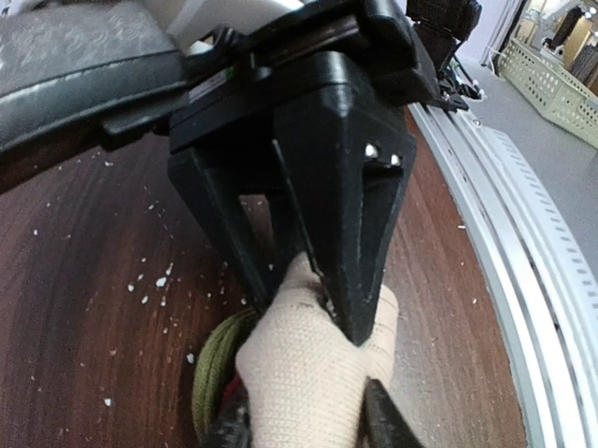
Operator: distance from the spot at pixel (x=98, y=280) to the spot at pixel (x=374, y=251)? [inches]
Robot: Around 5.1 inches, point to point.
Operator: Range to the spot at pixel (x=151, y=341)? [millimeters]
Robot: I'd estimate 119 millimeters.
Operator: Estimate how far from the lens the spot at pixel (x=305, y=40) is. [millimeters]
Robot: Somewhere near 72 millimeters.
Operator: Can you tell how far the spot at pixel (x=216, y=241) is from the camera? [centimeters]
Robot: Close to 10.6 centimeters.
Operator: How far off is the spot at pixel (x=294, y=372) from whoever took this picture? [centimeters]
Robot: Close to 7.9 centimeters.
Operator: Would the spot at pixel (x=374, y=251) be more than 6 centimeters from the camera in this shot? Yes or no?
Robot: Yes
